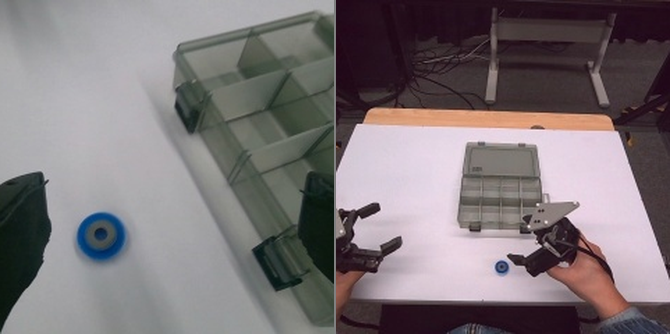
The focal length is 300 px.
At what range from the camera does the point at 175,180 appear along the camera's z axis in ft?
0.696

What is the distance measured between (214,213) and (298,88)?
4.05 inches

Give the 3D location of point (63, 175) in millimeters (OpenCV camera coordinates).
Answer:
(-72, 6, 204)

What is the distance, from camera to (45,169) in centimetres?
20.5

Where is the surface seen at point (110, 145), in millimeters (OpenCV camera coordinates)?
(-42, -16, 220)

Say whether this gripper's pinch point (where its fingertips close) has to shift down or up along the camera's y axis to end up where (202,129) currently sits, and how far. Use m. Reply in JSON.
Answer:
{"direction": "up", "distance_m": 0.034}

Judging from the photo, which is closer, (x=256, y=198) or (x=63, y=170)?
(x=256, y=198)

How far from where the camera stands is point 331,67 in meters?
0.237

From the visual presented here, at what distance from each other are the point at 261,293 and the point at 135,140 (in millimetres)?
130

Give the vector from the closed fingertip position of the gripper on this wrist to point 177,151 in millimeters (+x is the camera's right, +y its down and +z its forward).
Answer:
(6, -18, 111)

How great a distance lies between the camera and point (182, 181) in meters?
0.212

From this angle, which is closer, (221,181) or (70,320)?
(70,320)

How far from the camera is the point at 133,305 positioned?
0.557 ft

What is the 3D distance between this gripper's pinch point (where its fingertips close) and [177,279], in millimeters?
90

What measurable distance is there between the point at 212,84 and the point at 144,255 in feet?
0.504

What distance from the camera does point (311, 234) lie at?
0.093 metres

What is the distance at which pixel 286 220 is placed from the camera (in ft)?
0.525

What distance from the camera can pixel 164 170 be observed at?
215mm

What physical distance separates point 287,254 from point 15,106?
213mm

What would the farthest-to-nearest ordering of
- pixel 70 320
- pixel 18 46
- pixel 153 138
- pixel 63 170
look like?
pixel 18 46
pixel 153 138
pixel 63 170
pixel 70 320

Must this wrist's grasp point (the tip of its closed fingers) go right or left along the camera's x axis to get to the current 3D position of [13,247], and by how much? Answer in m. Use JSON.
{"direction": "left", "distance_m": 0.037}

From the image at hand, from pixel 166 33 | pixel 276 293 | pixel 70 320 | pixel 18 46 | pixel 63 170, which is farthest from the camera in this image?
pixel 166 33

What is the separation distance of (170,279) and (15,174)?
123mm

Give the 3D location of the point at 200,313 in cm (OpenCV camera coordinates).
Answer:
(1.9, 8.3, 17.2)

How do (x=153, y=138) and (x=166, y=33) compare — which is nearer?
(x=153, y=138)

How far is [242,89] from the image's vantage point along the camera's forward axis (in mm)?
210

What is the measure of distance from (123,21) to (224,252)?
0.231 m
